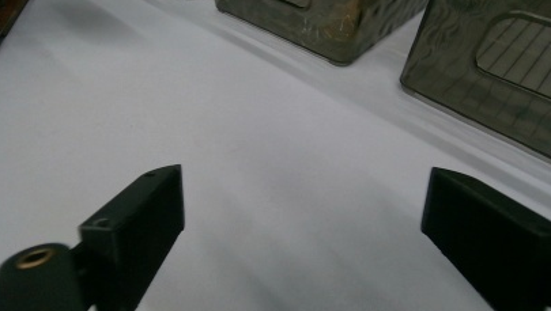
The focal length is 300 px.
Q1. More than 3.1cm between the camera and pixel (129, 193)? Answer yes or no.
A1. Yes.

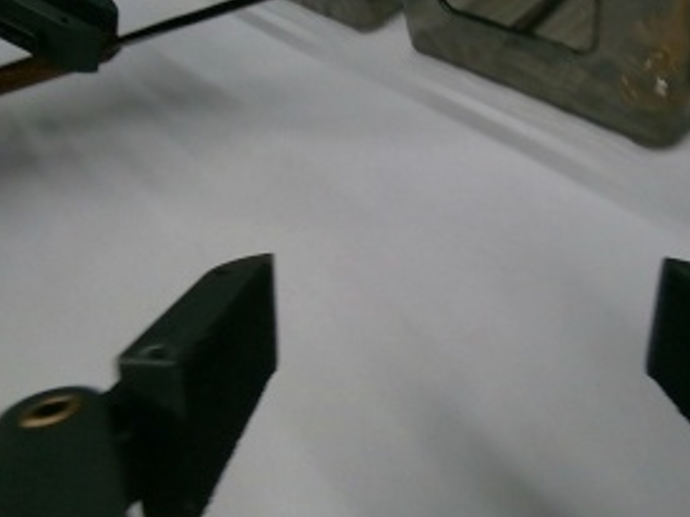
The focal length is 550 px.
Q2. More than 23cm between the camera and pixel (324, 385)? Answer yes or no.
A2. No.

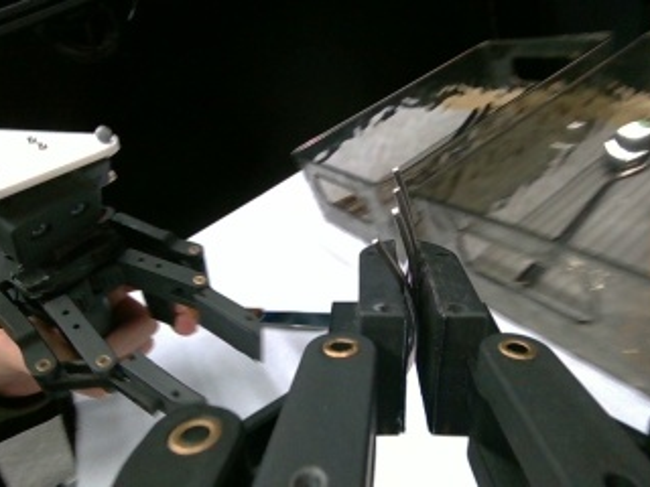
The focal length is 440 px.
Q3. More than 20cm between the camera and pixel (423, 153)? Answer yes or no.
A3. Yes.

